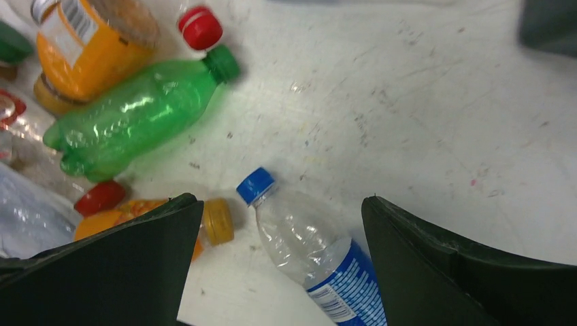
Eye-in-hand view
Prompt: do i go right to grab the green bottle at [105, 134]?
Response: no

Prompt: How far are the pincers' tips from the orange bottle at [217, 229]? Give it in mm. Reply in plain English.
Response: Straight-line range from the fingertips to the orange bottle at [217, 229]: 112mm.

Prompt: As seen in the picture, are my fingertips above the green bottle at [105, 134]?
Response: No.

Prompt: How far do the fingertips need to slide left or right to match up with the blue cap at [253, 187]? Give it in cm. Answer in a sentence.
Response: Taken left-right from the claw, the blue cap at [253, 187] is located 2.3cm to the left.

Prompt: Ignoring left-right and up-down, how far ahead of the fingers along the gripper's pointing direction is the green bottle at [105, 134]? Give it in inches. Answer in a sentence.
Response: The forward distance from the fingertips along the tool axis to the green bottle at [105, 134] is 3.1in.

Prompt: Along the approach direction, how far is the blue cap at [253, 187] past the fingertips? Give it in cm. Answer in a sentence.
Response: The remaining forward travel before the fingers are even with the blue cap at [253, 187] is 5.4cm.

